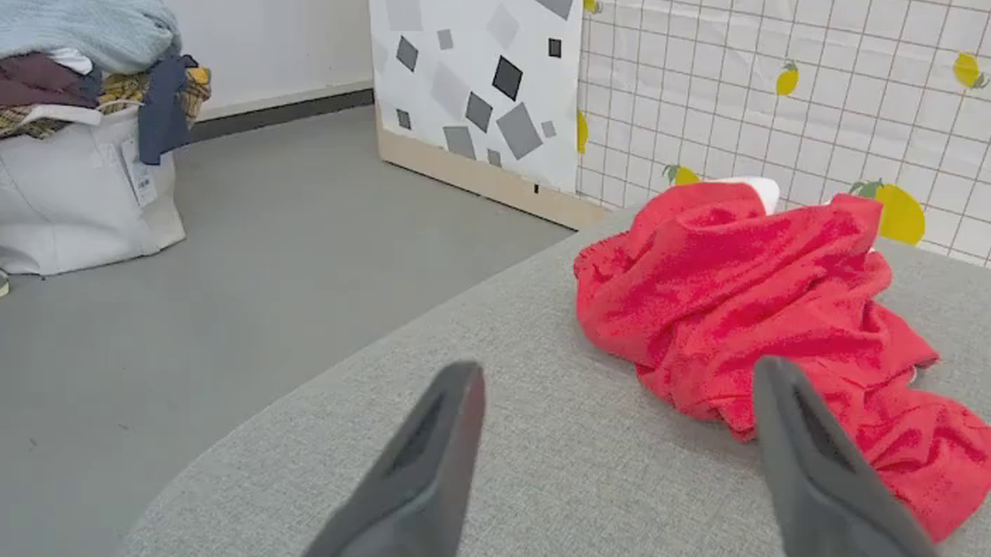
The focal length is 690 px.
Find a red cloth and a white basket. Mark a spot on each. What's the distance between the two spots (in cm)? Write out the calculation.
Red cloth: pixel (725, 285), depth ≈ 31.5 cm
White basket: pixel (54, 200), depth ≈ 104.2 cm
Offset across the image ≈ 90.0 cm
Depth offset = 104.2 - 31.5 = 72.7 cm
Straight-line distance = √(offset across the image² + depth offset²) = √(90.0² + 72.7²) = 115.7 cm
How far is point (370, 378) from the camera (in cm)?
35.6
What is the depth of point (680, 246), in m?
0.319
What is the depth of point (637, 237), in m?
0.347
